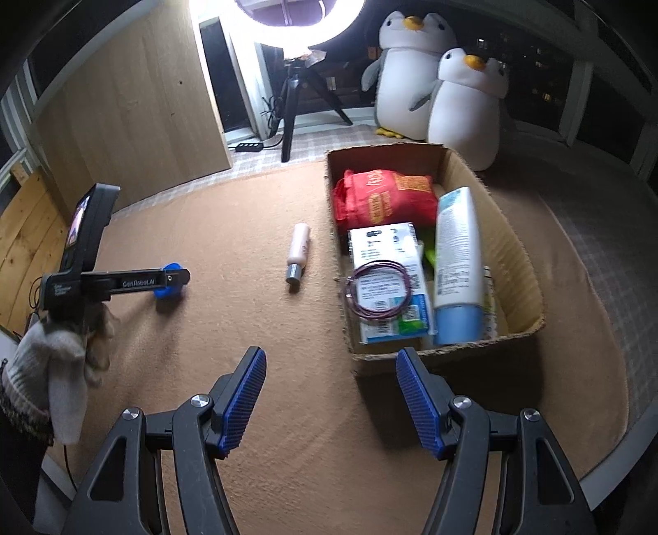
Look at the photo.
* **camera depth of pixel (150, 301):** 11.1 inches
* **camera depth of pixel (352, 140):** 17.1 inches
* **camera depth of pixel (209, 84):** 12.1 inches
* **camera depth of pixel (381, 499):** 5.8 inches
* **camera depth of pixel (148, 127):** 13.1 inches
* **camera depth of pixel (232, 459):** 6.9 inches
